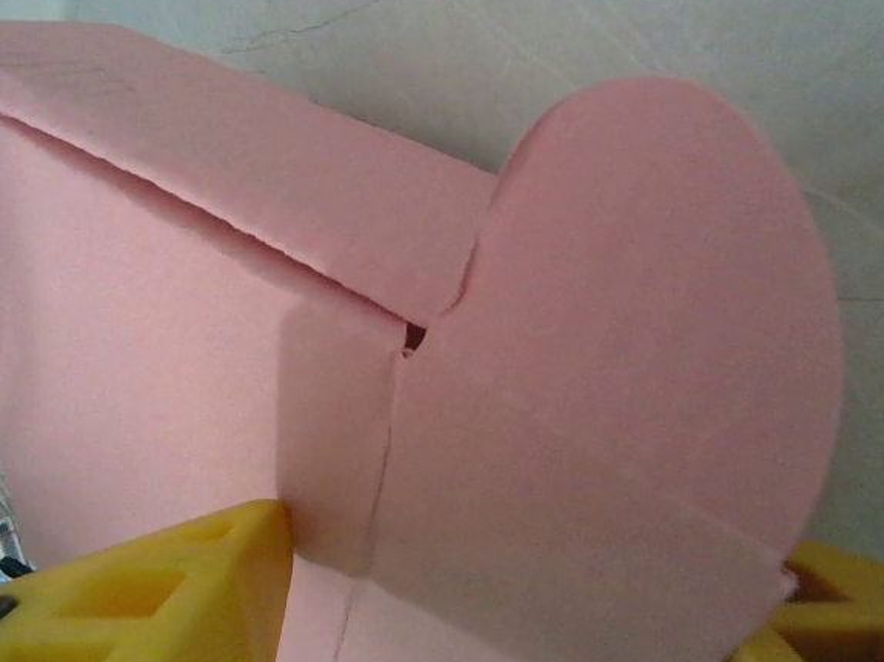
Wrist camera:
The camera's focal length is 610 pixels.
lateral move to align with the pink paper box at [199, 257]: Left: 32 mm
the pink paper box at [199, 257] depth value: 78 mm
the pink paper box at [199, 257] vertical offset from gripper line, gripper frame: Up: 43 mm
